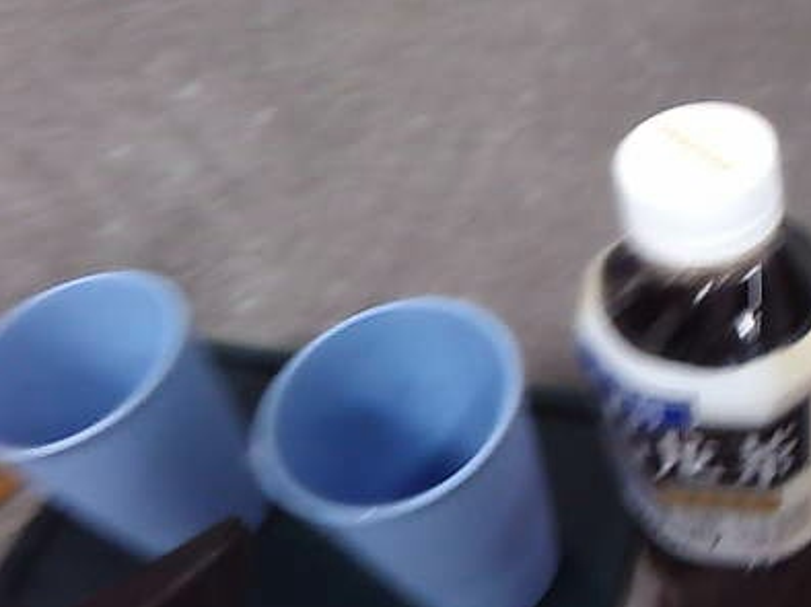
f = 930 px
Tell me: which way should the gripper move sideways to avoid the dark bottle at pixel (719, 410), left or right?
Left.
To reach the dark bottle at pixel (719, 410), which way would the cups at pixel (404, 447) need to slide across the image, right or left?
Right.
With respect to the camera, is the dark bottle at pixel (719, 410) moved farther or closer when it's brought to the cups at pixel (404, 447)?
Farther.
